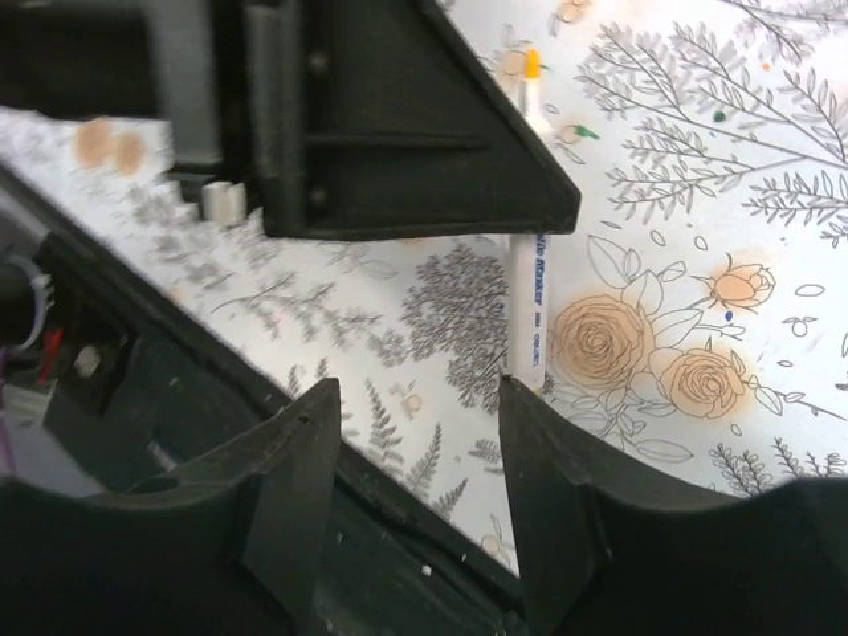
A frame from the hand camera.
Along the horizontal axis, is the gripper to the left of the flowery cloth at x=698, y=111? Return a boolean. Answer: True
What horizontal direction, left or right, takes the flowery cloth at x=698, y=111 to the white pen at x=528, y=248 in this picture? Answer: Left
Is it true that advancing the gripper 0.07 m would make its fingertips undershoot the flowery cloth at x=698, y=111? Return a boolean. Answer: True
